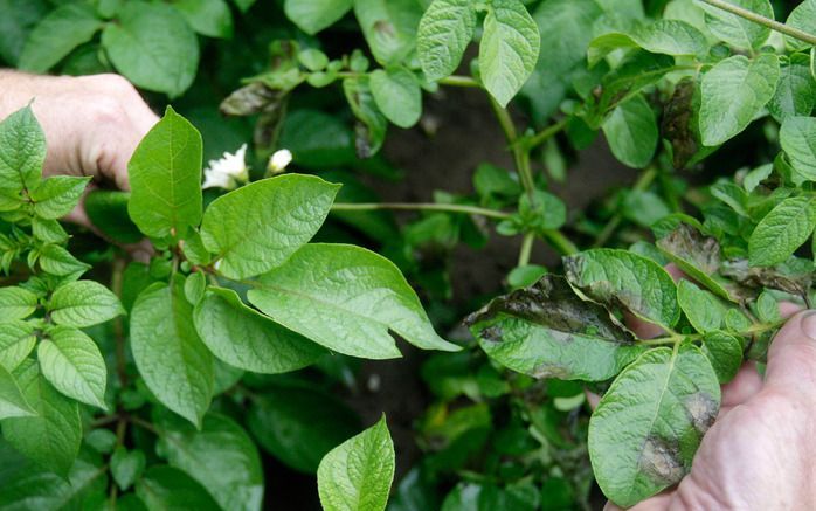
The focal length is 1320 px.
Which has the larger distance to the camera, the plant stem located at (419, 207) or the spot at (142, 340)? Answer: the plant stem located at (419, 207)
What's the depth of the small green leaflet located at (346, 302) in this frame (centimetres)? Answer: roughly 46.0cm
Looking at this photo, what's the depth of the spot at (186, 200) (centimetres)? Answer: roughly 45.8cm
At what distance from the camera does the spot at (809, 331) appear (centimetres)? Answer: roughly 47.8cm
